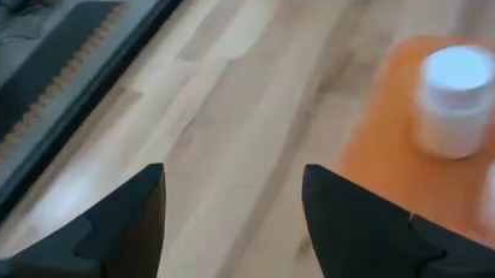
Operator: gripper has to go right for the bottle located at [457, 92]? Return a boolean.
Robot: true
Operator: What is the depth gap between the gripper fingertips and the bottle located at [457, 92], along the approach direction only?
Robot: 5.2 inches
